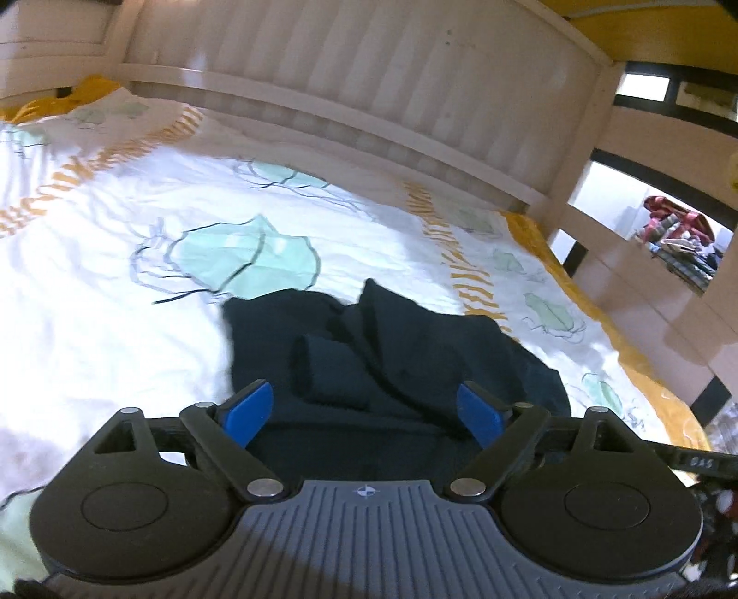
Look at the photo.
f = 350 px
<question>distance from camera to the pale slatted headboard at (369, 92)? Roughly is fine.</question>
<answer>approx. 102 centimetres</answer>
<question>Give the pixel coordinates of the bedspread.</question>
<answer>(138, 194)</answer>
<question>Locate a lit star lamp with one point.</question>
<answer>This photo doesn't show any lit star lamp.</answer>
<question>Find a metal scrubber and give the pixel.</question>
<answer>The camera can't see the metal scrubber from here.</answer>
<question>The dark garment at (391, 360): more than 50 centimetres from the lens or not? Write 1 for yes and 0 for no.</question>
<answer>0</answer>
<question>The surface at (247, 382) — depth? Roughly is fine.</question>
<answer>approx. 27 centimetres</answer>
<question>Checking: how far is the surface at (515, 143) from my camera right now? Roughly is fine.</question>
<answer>approx. 113 centimetres</answer>
